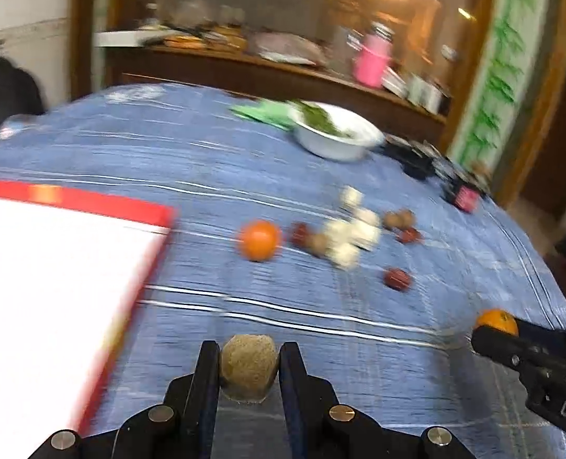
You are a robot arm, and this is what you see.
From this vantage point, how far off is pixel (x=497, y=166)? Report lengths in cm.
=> Approx. 88.4 cm
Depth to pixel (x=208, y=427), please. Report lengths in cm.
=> Approx. 7.1 cm
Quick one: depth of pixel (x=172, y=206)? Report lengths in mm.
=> Approx. 299 mm
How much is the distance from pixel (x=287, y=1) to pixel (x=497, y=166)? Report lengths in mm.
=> Approx. 863 mm
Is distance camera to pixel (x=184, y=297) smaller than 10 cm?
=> No
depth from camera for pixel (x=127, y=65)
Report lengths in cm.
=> Approx. 96.3 cm
